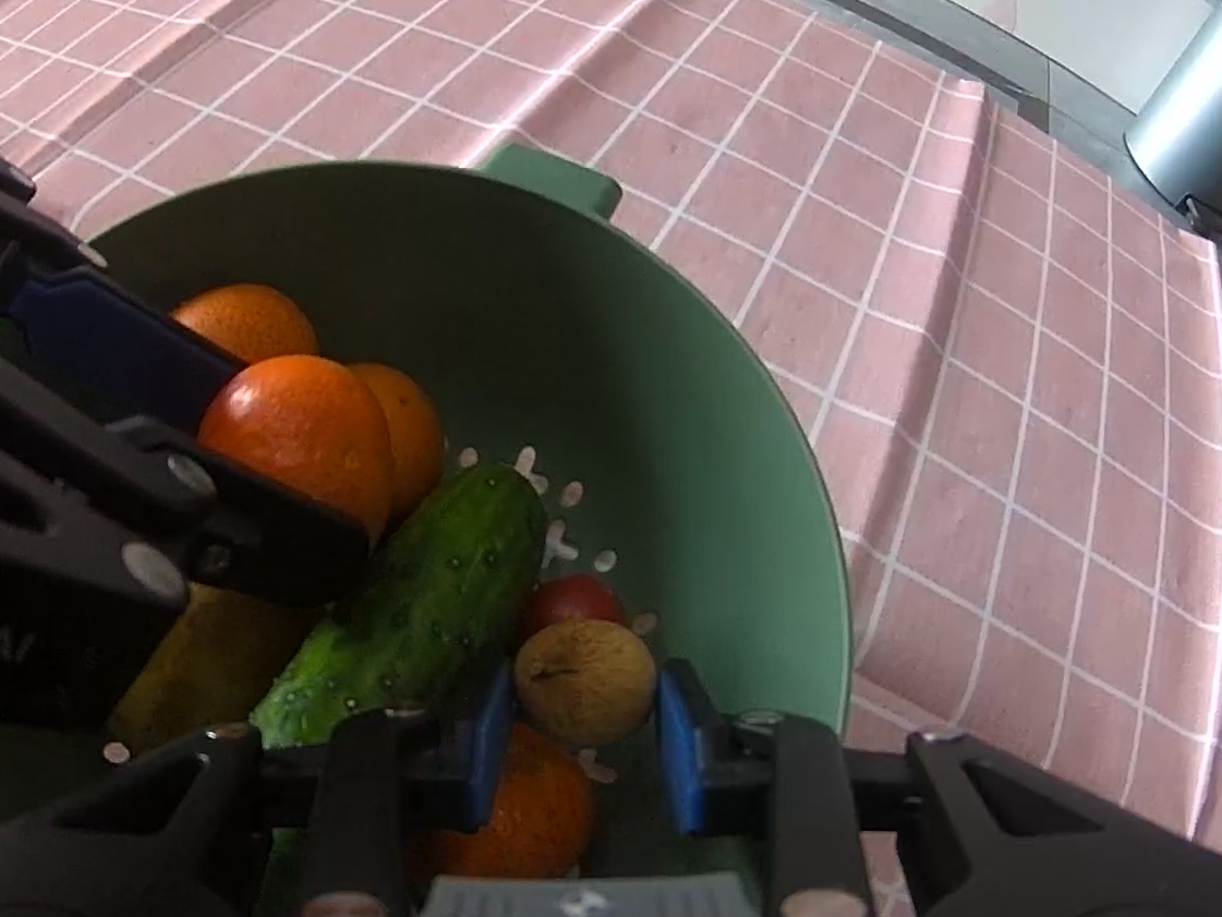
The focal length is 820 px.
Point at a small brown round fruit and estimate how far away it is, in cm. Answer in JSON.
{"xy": [583, 676], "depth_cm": 13.4}
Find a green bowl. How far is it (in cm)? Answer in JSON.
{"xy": [541, 327], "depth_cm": 19.4}
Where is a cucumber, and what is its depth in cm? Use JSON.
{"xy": [444, 593], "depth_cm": 16.2}
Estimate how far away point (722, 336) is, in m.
0.165
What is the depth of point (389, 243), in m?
0.184
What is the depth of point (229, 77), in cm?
29.2
